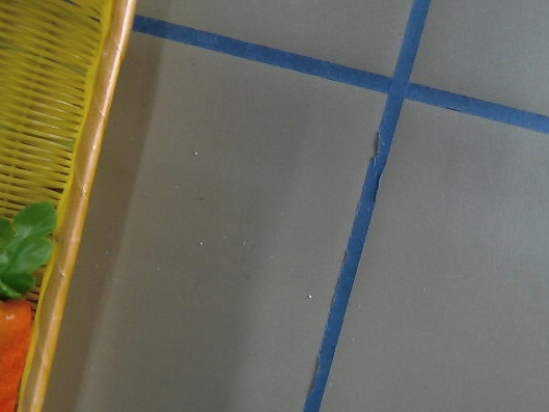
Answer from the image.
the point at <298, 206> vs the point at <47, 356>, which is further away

The point at <298, 206>.

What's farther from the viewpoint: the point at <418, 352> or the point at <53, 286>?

The point at <418, 352>.

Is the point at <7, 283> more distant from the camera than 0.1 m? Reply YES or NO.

YES.

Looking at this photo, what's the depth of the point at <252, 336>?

0.311 m.

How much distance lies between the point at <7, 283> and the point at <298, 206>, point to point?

0.176 m.

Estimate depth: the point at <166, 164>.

0.307 m.

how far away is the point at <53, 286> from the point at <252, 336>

0.124 m.

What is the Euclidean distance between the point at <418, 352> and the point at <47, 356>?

0.218 m.

